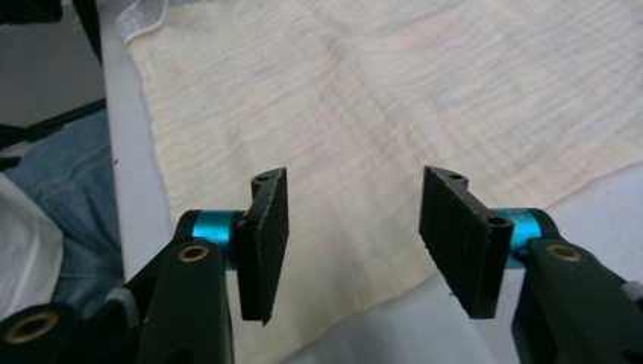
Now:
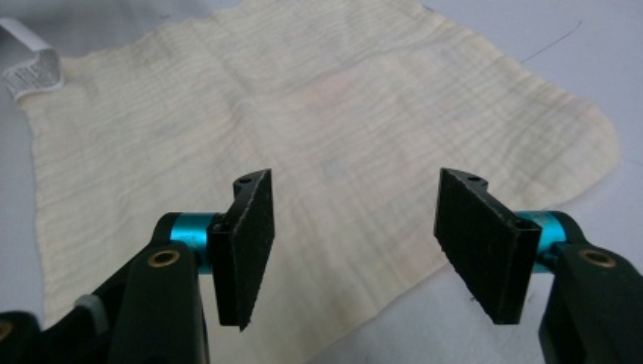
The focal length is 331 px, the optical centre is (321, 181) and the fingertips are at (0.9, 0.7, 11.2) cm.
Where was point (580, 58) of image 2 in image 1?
out of view
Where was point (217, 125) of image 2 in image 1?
[317, 64]
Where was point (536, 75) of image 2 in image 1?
out of view
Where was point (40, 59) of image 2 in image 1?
[142, 1]
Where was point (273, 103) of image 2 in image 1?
[372, 44]
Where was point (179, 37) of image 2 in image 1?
out of view
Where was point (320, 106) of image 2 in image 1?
[421, 46]
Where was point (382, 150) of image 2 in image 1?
[495, 83]
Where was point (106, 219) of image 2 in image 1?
[217, 146]
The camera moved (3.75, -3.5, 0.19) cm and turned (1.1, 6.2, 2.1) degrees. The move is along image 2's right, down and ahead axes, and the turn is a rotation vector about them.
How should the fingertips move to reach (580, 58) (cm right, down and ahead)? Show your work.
Same point in image 1: out of view, so can't triangulate
Depth by eye ~ 21.2 cm
Right of the camera ~ 16.8 cm
Down from the camera ~ -8.0 cm
From the fingertips = (right, down, depth) - fingertips = (16.8, -8.0, 21.2) - (0.9, 0.7, 11.2) = (15.9, -8.7, 10.0) cm
Between the fingers? no
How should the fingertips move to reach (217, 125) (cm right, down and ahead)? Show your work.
Same point in image 1: (317, 64)
Lens distortion: small
Corrected for the turn = (317, 64) rotated by (-1.1, -6.2, -2.1) degrees = (277, 71)
Disparity in x = 277 - 217 = 60 px
Pixels from centre = 277 - 321 = -44 px
Depth = (focal length * move right - pixels from centre * move ahead) / disparity = (331 * 3.75 - (-44) * 0.19) / 60 = (1241.25 - (-8.36)) / 60 = 1249.61 / 60 = 20.8 cm
Right of the camera = (x - centre x) * depth / focal length = (217 - 321) * 20.8 / 331 = -6.5 cm
Down from the camera = (y - centre y) * depth / focal length = (125 - 181) * 20.8 / 331 = -3.5 cm
From the fingertips = (right, down, depth) - fingertips = (-6.5, -3.5, 20.8) - (0.9, 0.7, 11.2) = (-7.4, -4.2, 9.6) cm
Between the fingers? no
